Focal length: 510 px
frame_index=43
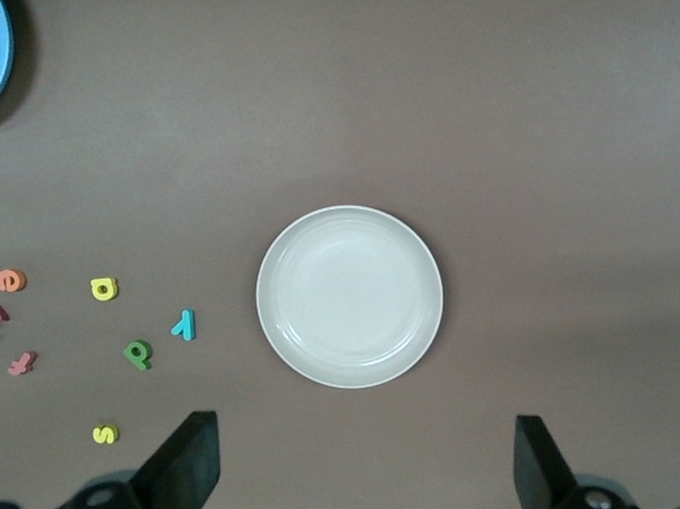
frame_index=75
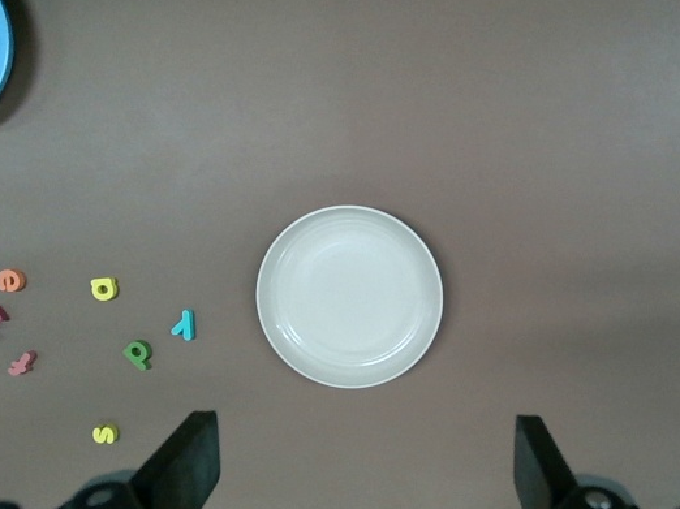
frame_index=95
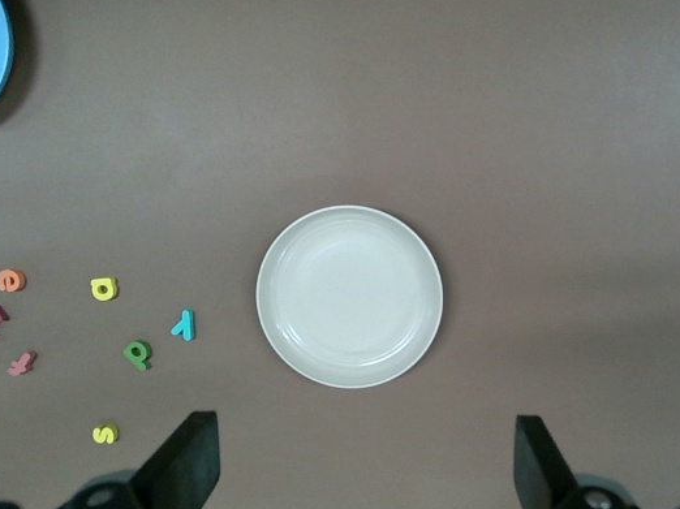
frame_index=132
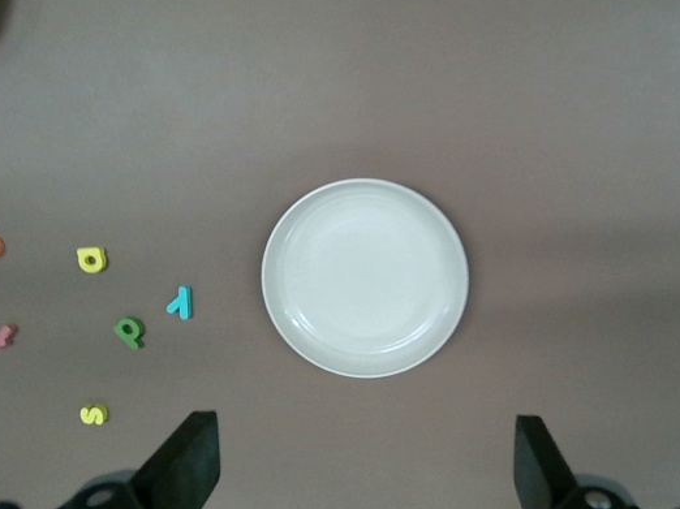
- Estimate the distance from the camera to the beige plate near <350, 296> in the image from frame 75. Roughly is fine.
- around 553 millimetres
